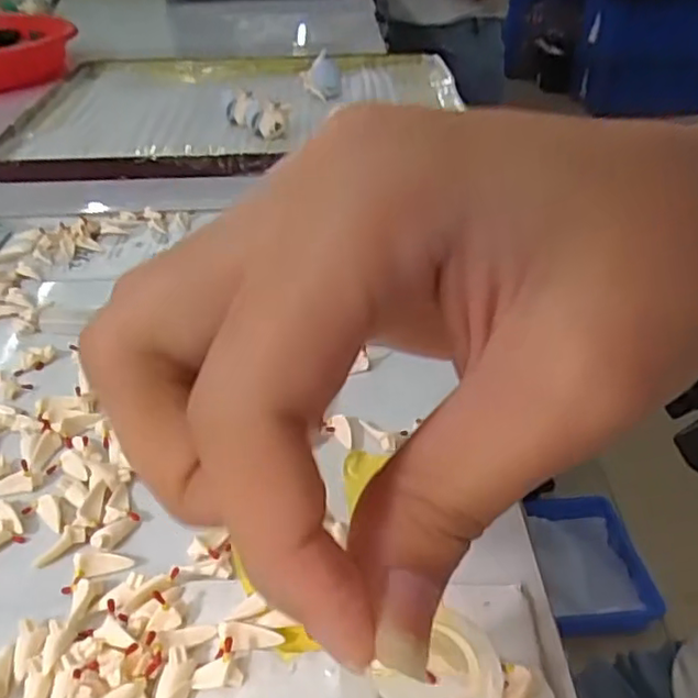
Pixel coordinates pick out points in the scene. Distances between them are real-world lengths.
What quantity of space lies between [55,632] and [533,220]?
0.14m

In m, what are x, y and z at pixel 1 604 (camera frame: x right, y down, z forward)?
(-0.092, 0.068, 0.166)

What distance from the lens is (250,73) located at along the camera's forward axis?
23.49 inches

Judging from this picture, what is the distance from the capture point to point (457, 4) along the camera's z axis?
128.9 cm

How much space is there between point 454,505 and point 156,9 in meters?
0.98

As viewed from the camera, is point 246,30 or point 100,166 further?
point 246,30

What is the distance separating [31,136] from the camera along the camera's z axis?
1.559 feet

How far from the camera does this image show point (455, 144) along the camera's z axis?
9.6 cm

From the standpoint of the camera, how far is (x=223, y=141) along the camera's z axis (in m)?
0.48

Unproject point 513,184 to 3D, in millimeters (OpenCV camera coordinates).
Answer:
(22, -22, 96)

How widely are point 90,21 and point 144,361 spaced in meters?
0.99

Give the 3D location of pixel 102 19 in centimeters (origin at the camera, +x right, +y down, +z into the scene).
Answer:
(-32.9, -42.9, 94.2)

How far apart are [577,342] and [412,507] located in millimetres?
35

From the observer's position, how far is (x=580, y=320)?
96 millimetres

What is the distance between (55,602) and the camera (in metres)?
0.17

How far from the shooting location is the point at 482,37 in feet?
4.31

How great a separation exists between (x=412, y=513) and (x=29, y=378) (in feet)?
0.65

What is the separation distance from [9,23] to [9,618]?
2.257ft

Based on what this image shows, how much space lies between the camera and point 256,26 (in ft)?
3.04
